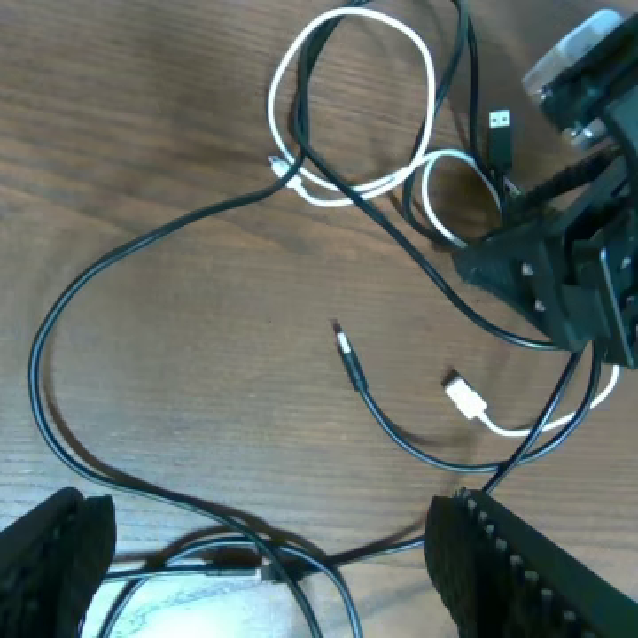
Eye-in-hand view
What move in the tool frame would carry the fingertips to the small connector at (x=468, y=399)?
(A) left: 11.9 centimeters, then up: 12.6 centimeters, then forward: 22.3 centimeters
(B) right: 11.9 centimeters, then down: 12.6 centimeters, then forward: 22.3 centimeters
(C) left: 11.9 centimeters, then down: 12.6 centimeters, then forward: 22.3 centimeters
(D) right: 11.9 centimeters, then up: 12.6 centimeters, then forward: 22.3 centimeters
(B)
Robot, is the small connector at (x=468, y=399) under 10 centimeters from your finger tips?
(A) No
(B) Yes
(A)
